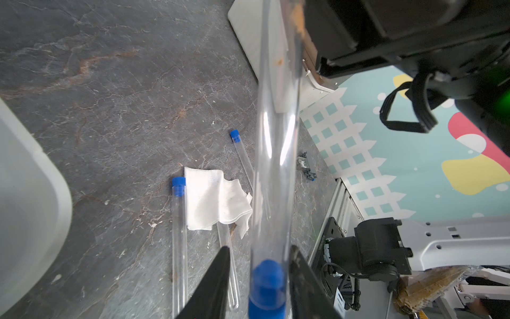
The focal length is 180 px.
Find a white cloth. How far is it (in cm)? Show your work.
Location: (216, 198)
Edges: (215, 223), (220, 170)
Apparent size = √((220 - 215)² + (223 - 170)²) = 53 px
Physical size ≈ 6.9 cm
Depth = focal length × physical size / apparent size = 180 × 6.9 / 53 = 23.4 cm
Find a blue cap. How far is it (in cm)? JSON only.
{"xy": [234, 134], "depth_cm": 32.4}
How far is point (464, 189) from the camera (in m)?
0.48
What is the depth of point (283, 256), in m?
0.07
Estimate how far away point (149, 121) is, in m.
0.23
